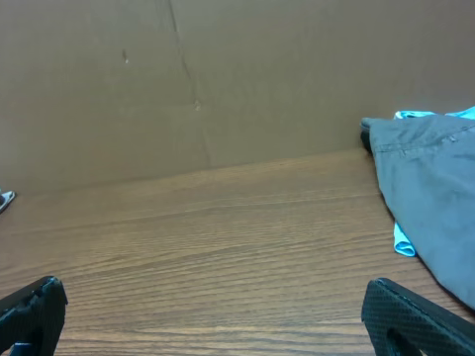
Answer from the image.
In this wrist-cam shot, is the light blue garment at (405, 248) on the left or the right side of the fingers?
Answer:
Right
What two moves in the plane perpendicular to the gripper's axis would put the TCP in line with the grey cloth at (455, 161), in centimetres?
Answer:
Right by 29.1 centimetres / down by 7.3 centimetres
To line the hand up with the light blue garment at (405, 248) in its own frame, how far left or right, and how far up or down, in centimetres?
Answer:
Right by 20.4 centimetres / down by 14.1 centimetres
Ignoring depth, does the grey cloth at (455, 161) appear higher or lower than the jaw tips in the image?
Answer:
Higher
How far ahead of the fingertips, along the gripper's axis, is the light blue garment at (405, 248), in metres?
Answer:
Roughly 0.208 metres
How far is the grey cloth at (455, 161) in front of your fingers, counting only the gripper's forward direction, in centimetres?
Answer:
Roughly 28.9 centimetres
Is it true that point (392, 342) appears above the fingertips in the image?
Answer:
No
